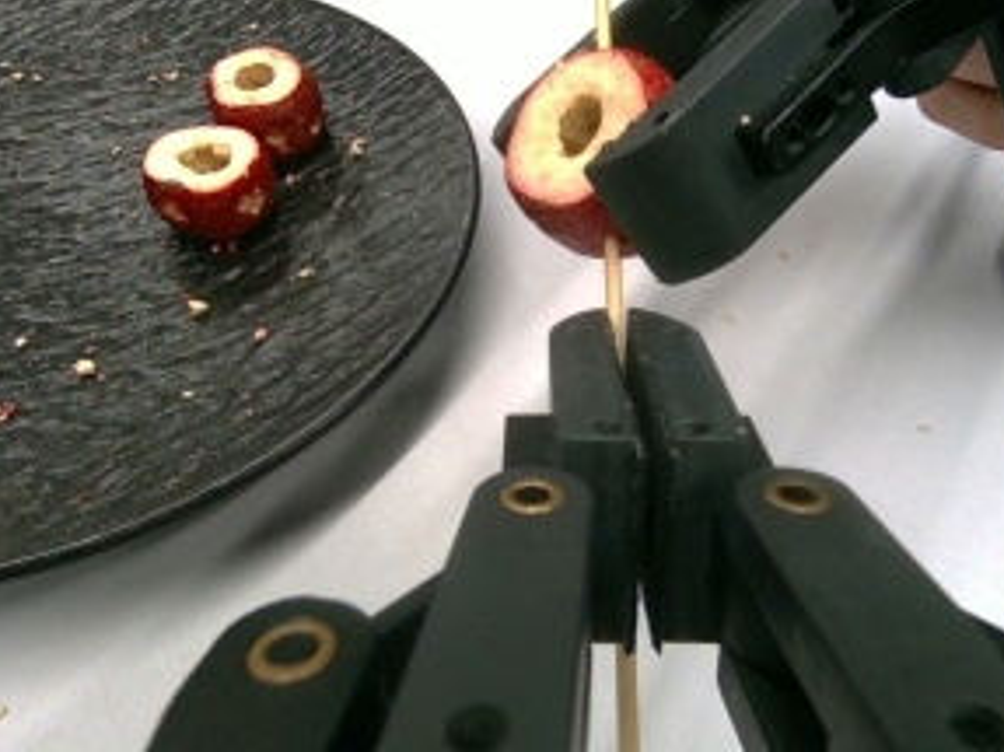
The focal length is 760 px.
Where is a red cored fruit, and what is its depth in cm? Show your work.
Pixel: (603, 85)
Edges: (559, 242), (603, 51)
Apparent size = √((603 - 559)² + (242 - 51)²) = 196 px
Actual size ≈ 2.6 cm
Depth = focal length · actual size / apparent size = 760 · 2.6 / 196 = 10.1 cm
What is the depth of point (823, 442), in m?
0.177
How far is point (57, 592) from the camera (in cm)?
14.0
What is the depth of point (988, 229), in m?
0.235
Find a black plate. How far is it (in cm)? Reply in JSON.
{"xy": [36, 274], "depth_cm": 17.7}
